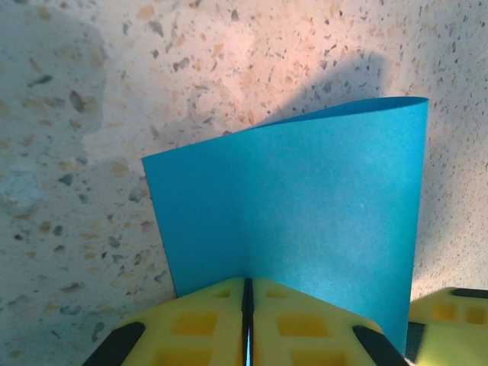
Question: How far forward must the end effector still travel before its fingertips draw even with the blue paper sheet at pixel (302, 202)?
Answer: 9 millimetres.

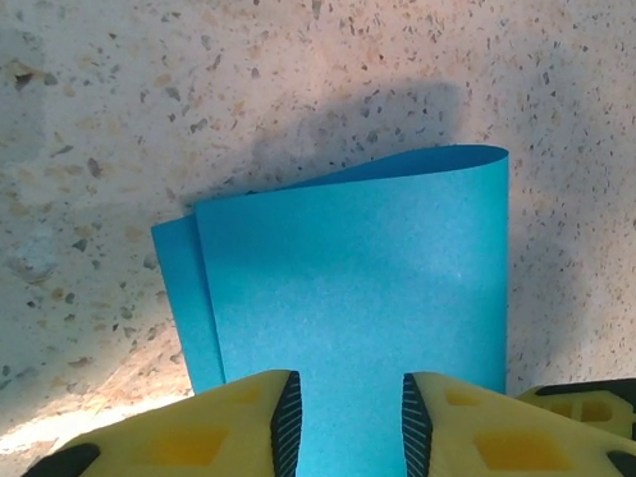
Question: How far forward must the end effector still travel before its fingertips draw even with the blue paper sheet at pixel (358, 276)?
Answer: 35 millimetres.

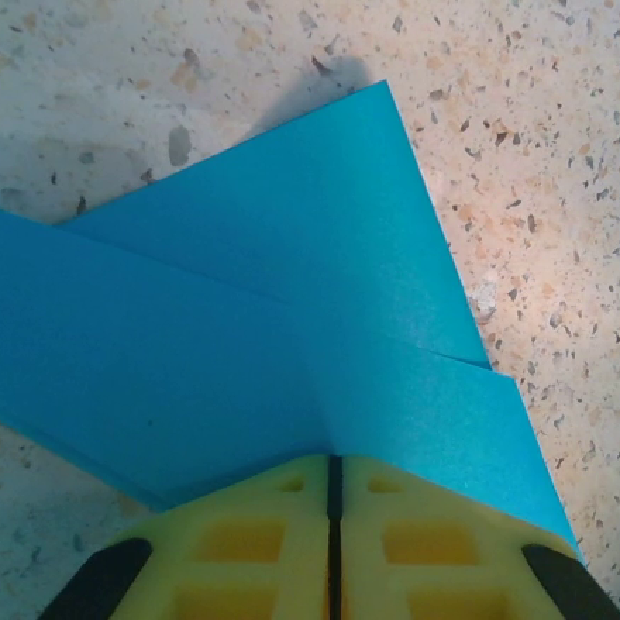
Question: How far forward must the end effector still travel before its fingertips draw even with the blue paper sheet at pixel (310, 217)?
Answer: 13 millimetres.

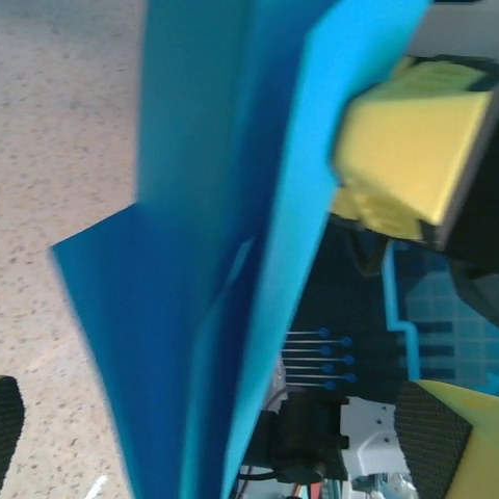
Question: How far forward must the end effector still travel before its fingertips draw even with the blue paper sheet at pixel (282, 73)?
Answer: 24 millimetres.

